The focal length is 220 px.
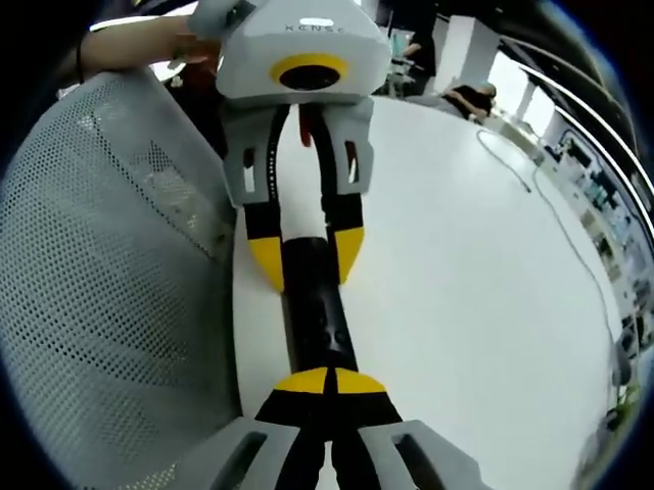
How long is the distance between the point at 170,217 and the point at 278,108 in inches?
4.98

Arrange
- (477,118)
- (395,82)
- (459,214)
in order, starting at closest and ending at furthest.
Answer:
1. (459,214)
2. (477,118)
3. (395,82)

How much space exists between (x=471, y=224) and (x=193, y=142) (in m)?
0.366

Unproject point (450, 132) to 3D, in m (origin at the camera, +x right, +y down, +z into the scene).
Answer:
(0.336, -0.357, 0.446)

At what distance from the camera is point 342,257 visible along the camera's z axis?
0.163 metres

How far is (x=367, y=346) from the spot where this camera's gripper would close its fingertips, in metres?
0.045

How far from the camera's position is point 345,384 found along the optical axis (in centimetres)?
8.9

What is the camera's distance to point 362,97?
4.01 inches

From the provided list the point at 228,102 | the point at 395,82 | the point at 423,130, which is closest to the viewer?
the point at 228,102

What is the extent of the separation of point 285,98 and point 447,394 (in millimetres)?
250

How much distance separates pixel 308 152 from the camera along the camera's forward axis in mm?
298

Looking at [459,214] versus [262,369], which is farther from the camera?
[459,214]

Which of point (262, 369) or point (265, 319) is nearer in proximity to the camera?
point (262, 369)

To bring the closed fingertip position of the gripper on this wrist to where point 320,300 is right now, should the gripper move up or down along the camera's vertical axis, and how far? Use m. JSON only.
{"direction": "up", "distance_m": 0.025}

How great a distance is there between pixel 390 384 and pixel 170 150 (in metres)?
0.286

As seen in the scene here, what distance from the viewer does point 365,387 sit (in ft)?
0.279

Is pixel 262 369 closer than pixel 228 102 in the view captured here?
No

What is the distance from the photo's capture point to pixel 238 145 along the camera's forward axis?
113mm

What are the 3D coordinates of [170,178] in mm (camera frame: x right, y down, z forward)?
(-143, -76, 148)

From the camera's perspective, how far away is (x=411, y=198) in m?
0.262

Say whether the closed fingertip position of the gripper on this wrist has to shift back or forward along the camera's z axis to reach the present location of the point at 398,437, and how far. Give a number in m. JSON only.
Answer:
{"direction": "back", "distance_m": 0.078}

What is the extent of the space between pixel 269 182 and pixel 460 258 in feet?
0.712

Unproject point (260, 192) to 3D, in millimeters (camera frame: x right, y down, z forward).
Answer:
(-44, -45, 132)

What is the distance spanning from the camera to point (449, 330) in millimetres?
175

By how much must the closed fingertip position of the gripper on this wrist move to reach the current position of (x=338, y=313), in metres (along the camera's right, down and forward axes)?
(-0.003, -0.014, 0.039)

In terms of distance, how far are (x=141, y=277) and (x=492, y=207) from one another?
0.456m

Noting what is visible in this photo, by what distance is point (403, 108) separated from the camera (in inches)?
19.33
